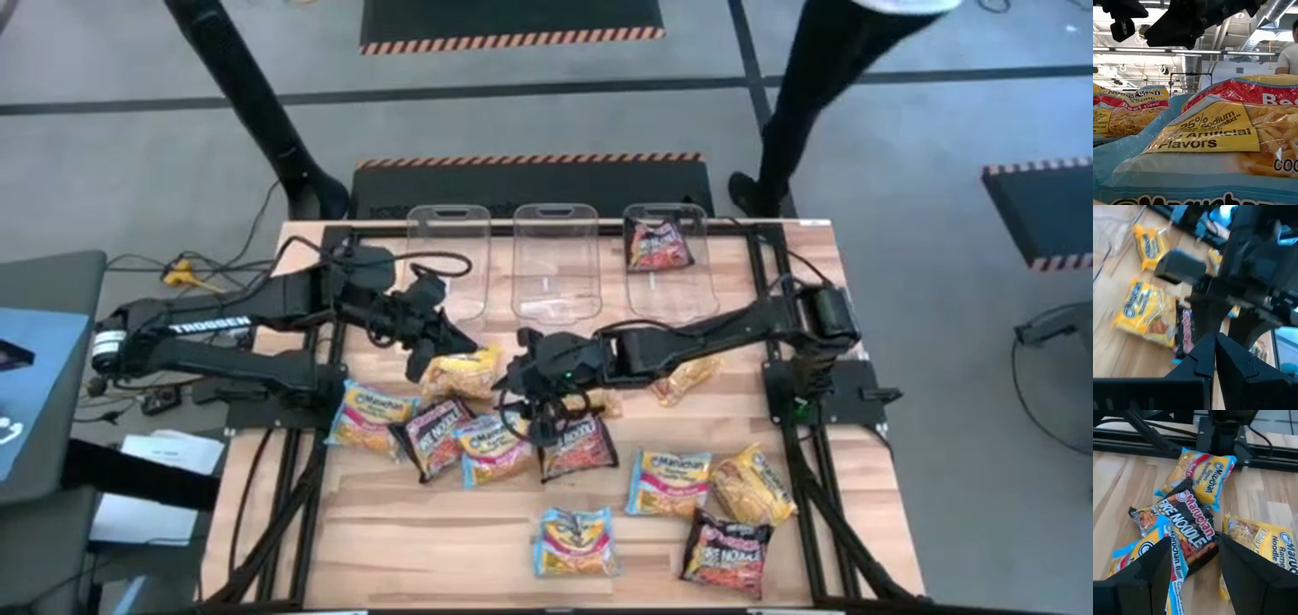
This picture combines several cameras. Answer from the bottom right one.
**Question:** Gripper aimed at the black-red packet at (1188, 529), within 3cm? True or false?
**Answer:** false

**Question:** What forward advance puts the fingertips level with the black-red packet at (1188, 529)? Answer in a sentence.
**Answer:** Moving straight along its axis, the tool tip reaches the level of the black-red packet at (1188, 529) after 14.4cm.

